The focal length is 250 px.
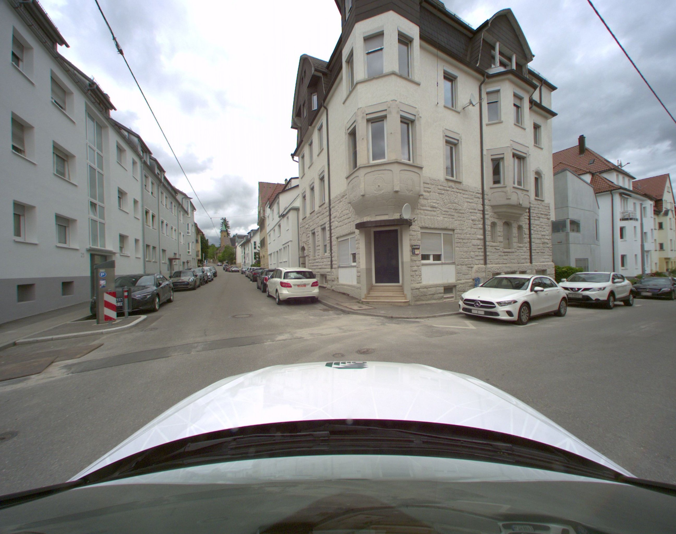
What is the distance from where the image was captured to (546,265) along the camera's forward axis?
51.9 ft

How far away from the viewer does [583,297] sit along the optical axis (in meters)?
10.9

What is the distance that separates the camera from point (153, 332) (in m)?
6.41

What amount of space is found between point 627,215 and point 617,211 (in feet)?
10.3

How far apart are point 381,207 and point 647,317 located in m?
9.67

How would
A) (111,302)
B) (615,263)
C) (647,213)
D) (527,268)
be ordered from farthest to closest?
1. (647,213)
2. (615,263)
3. (527,268)
4. (111,302)

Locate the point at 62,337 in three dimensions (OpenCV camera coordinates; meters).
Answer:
(-6.70, 1.70, 6.05)

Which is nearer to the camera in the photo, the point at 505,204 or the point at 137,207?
the point at 505,204

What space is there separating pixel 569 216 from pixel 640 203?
882 inches

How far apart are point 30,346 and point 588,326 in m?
13.8

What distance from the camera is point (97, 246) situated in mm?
13254

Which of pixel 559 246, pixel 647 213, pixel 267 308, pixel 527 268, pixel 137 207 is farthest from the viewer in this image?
pixel 647 213

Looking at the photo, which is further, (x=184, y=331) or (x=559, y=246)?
(x=559, y=246)

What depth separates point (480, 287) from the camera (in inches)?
336

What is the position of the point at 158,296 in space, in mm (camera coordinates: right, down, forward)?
(-7231, 1208, 9952)

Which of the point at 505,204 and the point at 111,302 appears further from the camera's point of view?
the point at 505,204

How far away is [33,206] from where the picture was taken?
8.71 metres

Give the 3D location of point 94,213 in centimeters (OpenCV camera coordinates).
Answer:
(-1300, -267, 1324)

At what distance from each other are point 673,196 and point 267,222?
65.8 metres

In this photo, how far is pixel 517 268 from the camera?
14080 mm

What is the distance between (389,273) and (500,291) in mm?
4269

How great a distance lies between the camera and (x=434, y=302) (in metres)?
10.8

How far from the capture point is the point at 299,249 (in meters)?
24.3
